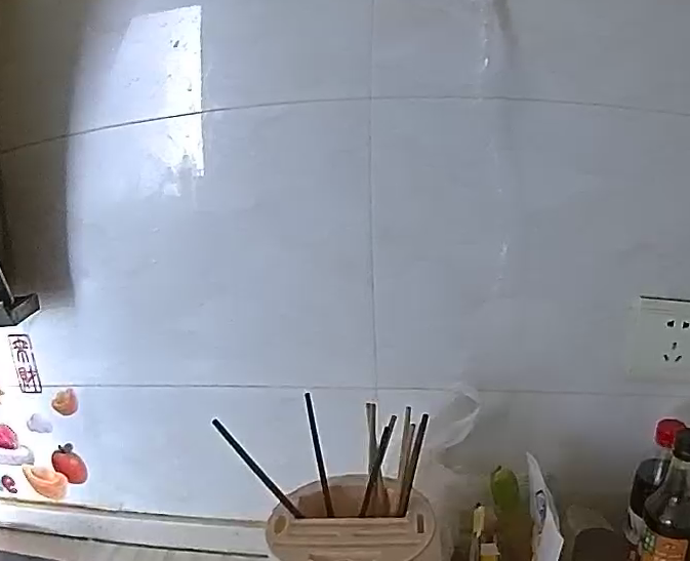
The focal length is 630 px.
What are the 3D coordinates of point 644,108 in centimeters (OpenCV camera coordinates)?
(26.0, -16.9, 52.2)

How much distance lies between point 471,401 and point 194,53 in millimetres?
460

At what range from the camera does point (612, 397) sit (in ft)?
1.942

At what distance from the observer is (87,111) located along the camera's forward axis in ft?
2.145

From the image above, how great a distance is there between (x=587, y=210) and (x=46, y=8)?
0.639 meters

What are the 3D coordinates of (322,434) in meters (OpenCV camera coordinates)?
(-0.027, 0.164, 0.674)

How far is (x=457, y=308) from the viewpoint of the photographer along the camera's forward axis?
0.608 metres

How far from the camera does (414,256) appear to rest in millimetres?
607

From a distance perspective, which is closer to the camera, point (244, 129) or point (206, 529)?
point (244, 129)

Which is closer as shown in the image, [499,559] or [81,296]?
[499,559]

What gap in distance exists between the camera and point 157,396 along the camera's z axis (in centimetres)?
71.7

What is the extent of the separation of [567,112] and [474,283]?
0.608 ft

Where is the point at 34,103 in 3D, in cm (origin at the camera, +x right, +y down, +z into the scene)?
(-37.4, -22.2, 66.7)

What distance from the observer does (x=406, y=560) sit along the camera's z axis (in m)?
0.455

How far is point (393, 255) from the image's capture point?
24.13 inches

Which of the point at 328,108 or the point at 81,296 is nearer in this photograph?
the point at 328,108

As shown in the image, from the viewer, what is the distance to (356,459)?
2.204ft

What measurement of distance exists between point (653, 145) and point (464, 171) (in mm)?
177

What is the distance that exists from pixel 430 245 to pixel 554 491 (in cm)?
30.1

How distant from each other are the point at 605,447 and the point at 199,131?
0.535 meters

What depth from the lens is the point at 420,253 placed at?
0.605 meters
